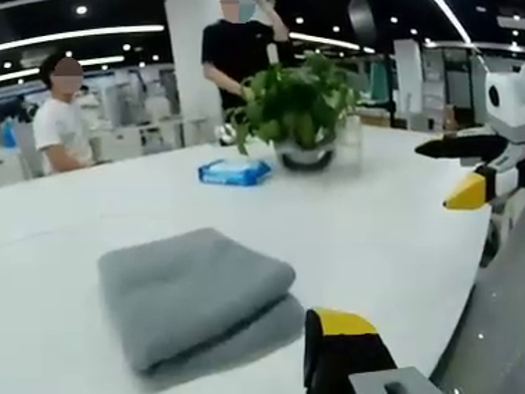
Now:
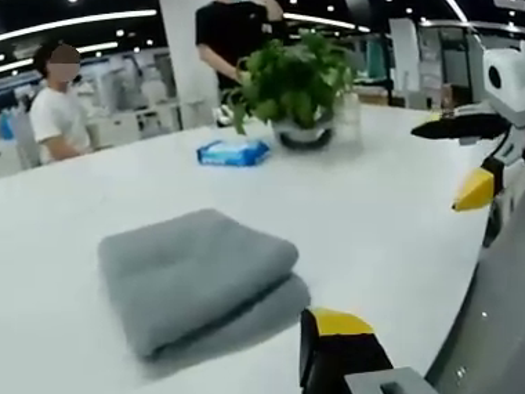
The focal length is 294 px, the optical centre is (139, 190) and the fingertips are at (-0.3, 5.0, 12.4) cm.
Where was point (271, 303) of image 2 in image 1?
[266, 323]
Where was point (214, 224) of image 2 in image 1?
[214, 243]
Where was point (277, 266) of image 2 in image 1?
[274, 286]
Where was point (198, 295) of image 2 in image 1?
[196, 312]
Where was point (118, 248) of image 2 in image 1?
[118, 263]
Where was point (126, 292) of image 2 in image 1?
[125, 307]
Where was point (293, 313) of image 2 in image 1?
[288, 332]
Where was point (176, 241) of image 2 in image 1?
[176, 258]
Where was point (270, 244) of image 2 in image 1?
[267, 264]
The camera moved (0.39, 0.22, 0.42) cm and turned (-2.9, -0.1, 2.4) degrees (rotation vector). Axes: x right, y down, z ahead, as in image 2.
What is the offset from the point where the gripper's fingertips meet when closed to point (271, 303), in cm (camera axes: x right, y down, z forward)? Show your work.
In image 1: (266, 323)
Lens distortion: too large to triangulate
Depth by eye ≈ 23.2 cm
Right of the camera ≈ 11.9 cm
Down from the camera ≈ 10.2 cm
From the fingertips = (right, down, depth) − fingertips = (11.9, 10.2, 23.2) − (-0.3, 5.0, 12.4) = (12.2, 5.2, 10.8) cm
Between the fingers? no
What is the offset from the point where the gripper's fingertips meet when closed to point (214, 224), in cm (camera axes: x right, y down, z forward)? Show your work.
In image 1: (214, 243)
Lens distortion: small
With the camera's turn undone = (214, 243) rotated by (2.9, 0.1, -2.4) degrees = (216, 225)
Disparity in x = 216 − 214 = 2 px, too small to triangulate
Depth by eye ≈ 35.4 cm
Right of the camera ≈ 9.3 cm
Down from the camera ≈ 4.2 cm
From the fingertips = (right, down, depth) − fingertips = (9.3, 4.2, 35.4) − (-0.3, 5.0, 12.4) = (9.6, -0.8, 23.0) cm
Between the fingers? no
